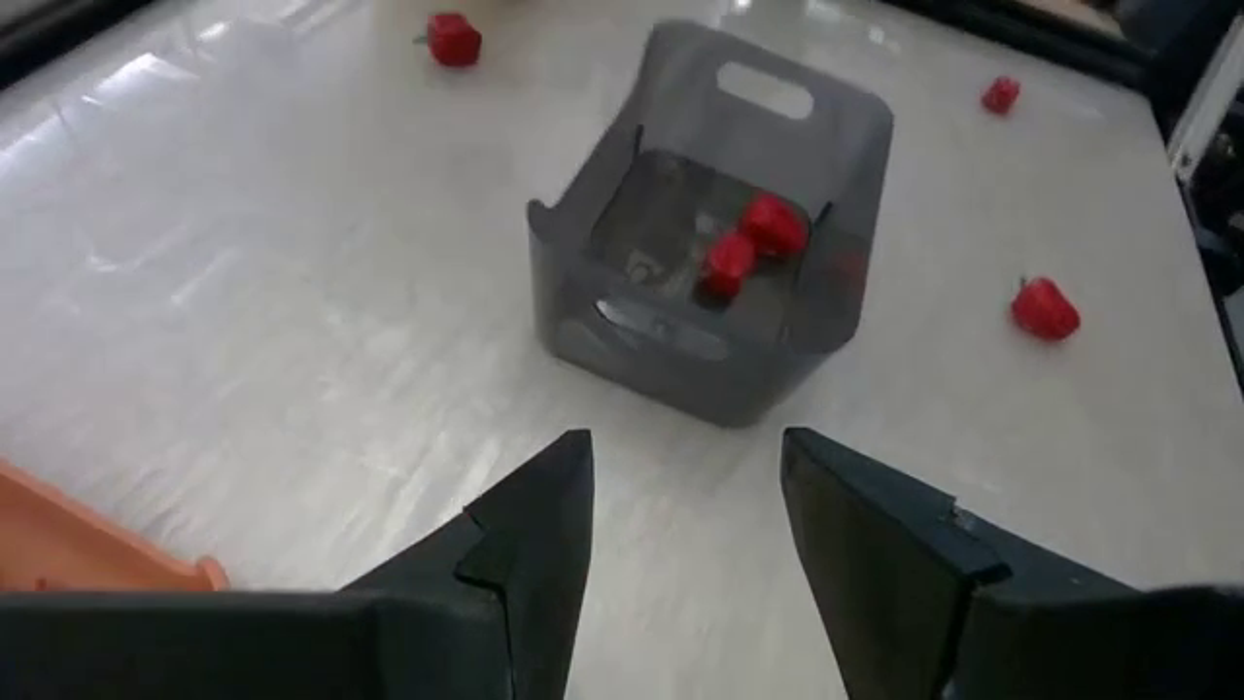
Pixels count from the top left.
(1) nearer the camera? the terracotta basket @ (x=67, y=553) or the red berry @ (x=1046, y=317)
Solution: The terracotta basket sits closer.
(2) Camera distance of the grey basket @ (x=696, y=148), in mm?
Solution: Estimated at 394 mm.
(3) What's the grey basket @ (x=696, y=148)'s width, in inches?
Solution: About 5.8 in.
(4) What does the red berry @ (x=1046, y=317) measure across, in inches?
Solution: Looks like 1.5 in.
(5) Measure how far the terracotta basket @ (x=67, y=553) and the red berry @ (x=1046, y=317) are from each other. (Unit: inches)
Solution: My estimate is 18.5 in.
